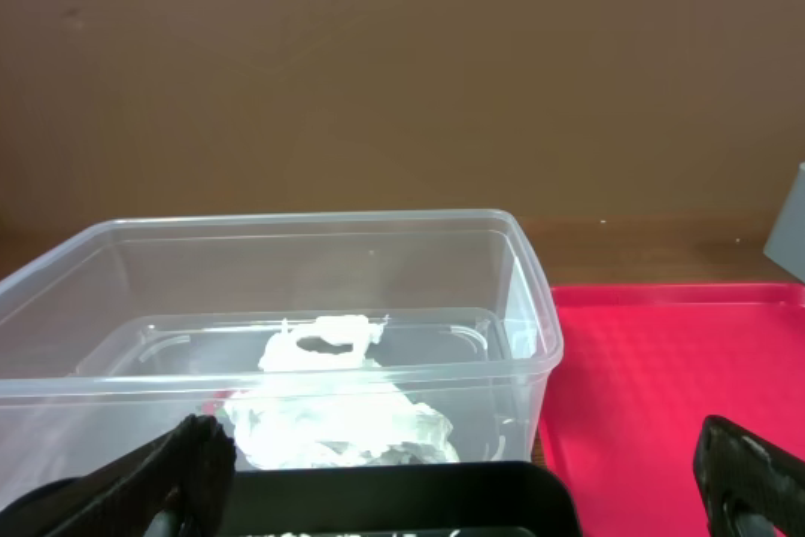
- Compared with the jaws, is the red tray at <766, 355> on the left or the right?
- Right.
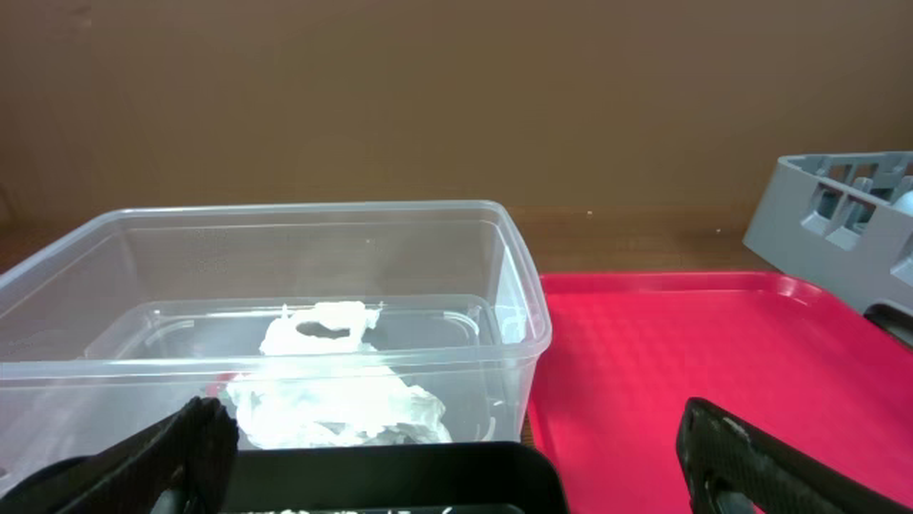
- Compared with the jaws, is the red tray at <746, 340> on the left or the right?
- Right.
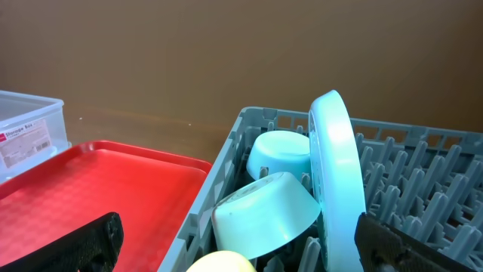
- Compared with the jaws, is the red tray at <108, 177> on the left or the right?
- Left.
